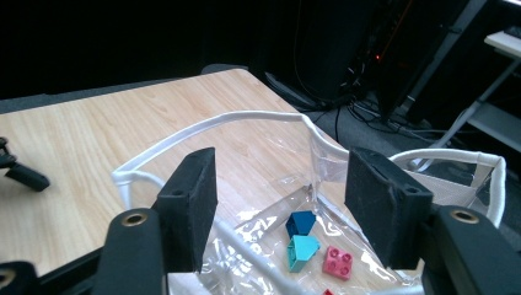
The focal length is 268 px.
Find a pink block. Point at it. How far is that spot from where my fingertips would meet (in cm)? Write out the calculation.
Where the fingertips would meet: at (281, 163), depth ~ 11.2 cm
Pink block: at (337, 261), depth ~ 32.7 cm
Forward = object depth - fingertip depth = 32.7 - 11.2 = 21.5 cm
Right of the fingertips ~ 8.6 cm
Down from the fingertips ~ 13.3 cm
Total distance = sqrt(forward**2 + right**2 + down**2) = sqrt(21.5**2 + 8.6**2 + 13.3**2) = 26.7 cm
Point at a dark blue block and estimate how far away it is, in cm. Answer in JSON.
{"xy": [301, 223], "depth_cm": 33.5}
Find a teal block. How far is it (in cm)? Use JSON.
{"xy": [301, 251], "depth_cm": 30.6}
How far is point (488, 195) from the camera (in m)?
0.221
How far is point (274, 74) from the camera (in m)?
1.756
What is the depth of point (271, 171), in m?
0.432
